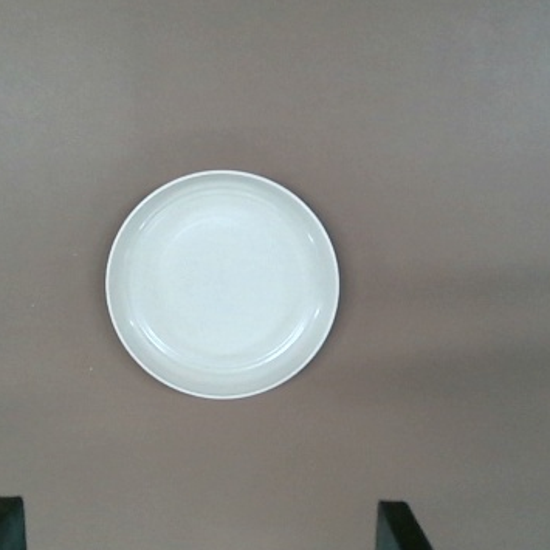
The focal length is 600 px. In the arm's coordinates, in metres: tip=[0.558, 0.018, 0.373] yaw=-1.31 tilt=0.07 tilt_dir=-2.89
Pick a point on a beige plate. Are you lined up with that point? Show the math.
Beige plate: pixel (222, 282)
Spot straight below the gripper: (229, 286)
Error right in the image ≈ -0.005 m
Error up in the image ≈ 0.003 m
Image right, in the arm's axes = (cos(yaw), sin(yaw)) = (cos(-1.31), sin(-1.31)) = (0.258, -0.966)
Image up, in the arm's axes = (-sin(yaw), cos(yaw)) = (0.966, 0.258)
Move = error right × image right + error up × image up = -0.005 × (0.258, -0.966) + 0.003 × (0.966, 0.258) = (0.002, 0.006) m
Target = tip + move = (0.558, 0.018) + (0.002, 0.006) = (0.560, 0.024) m
Distance to move = √(0.002² + 0.006²) = 0.006 m
Lined up (within 0.02 m)? 0.006 < 0.02, so yes
